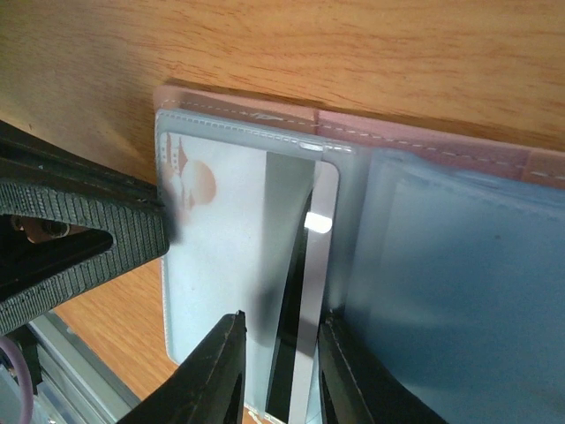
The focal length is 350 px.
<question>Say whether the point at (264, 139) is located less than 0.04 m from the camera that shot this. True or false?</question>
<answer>false</answer>
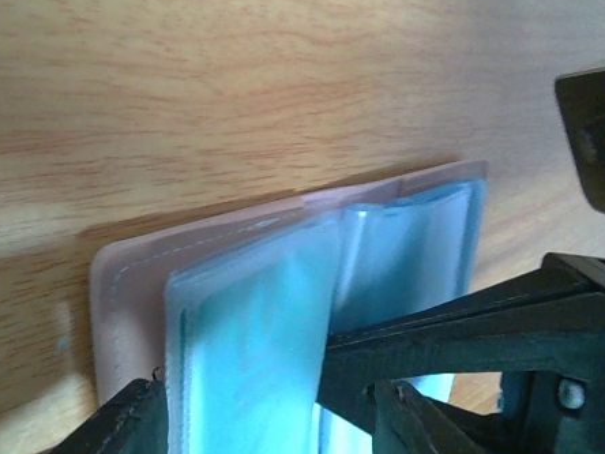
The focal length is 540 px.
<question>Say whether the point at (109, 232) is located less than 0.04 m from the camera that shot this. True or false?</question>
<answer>false</answer>
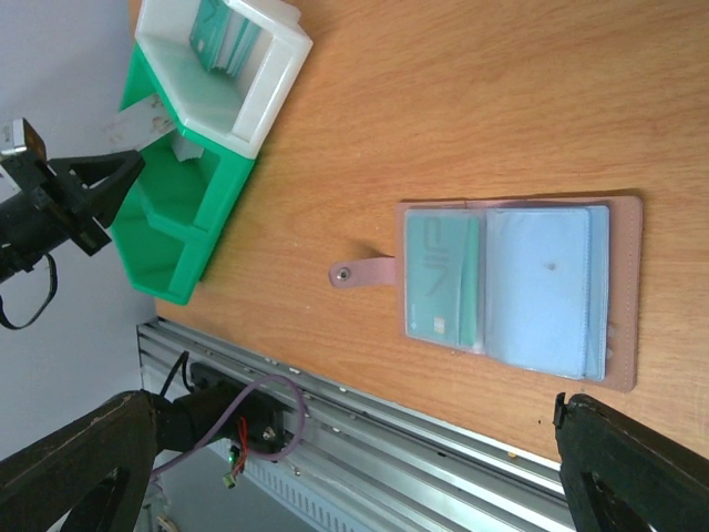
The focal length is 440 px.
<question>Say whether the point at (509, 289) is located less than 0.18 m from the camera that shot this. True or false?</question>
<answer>false</answer>
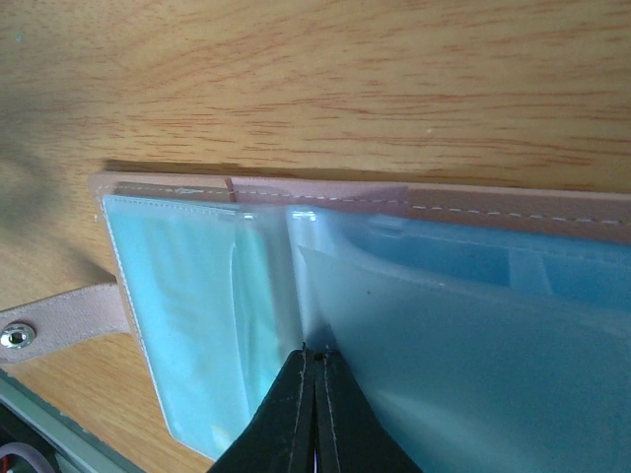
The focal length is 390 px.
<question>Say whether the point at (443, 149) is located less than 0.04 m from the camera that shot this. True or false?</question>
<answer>false</answer>
